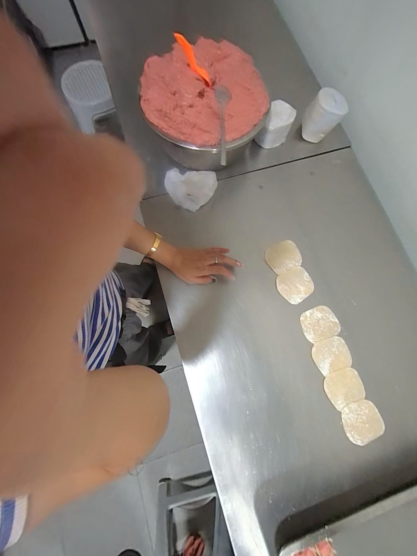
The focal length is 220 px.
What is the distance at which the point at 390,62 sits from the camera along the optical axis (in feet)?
3.447

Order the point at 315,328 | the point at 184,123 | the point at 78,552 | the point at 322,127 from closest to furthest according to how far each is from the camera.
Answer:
the point at 184,123 → the point at 315,328 → the point at 322,127 → the point at 78,552

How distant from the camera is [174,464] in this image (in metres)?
1.123

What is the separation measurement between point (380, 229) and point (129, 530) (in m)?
1.651

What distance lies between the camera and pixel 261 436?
0.450 m

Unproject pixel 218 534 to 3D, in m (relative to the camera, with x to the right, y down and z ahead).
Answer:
(0.036, 0.906, 0.773)

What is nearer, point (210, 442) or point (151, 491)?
point (210, 442)

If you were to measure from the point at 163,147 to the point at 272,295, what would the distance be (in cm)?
46.1

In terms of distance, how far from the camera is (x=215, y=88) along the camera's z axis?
0.467 m

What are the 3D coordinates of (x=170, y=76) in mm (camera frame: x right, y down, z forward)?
(-76, -402, 437)

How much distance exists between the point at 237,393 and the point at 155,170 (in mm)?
583

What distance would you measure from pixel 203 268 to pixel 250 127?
1.043 feet

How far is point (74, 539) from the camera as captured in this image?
40.95 inches

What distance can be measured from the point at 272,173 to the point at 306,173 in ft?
0.299

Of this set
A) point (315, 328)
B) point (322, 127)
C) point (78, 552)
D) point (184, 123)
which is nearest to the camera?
point (184, 123)

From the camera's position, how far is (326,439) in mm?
449

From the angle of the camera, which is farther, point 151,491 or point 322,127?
point 151,491

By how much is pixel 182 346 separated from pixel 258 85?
58.6 centimetres

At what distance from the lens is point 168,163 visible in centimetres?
57.7

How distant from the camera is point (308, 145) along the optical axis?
0.616 metres

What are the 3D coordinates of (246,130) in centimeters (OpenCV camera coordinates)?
(8.1, -31.5, 46.8)

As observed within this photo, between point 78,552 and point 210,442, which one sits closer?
point 210,442

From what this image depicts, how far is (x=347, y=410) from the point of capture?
466 mm
